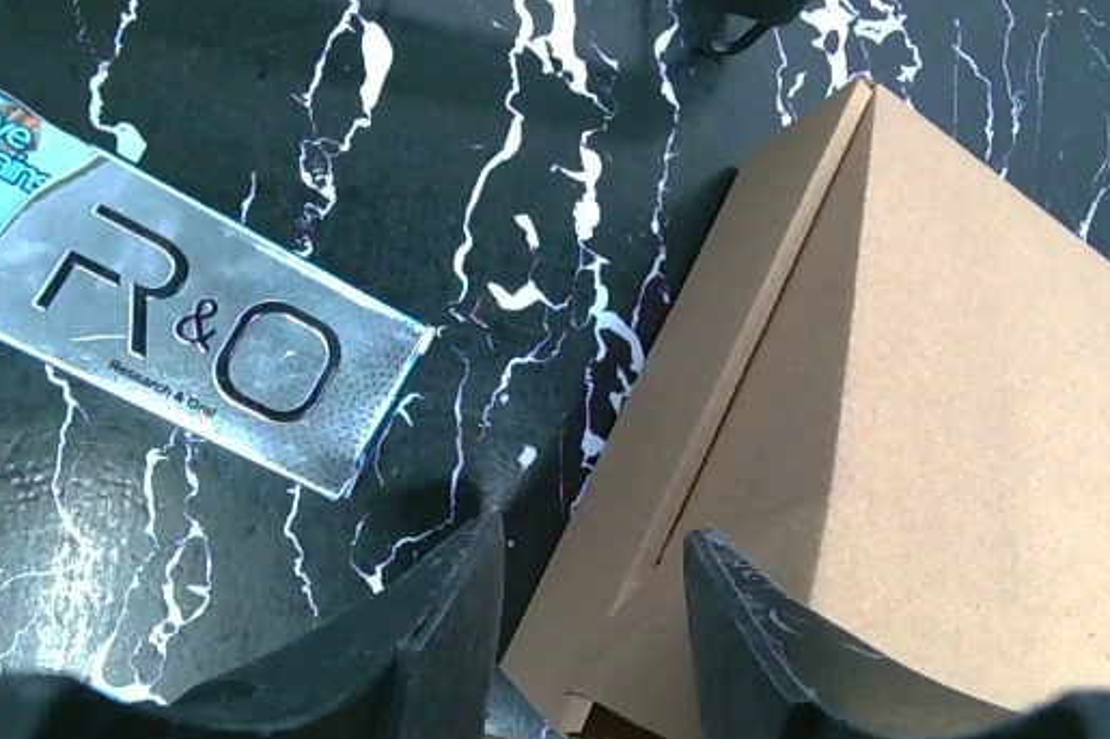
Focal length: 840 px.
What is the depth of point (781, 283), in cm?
20.7
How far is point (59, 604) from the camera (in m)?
0.208
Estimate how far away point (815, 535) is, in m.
0.149
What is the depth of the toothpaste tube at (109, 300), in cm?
18.5
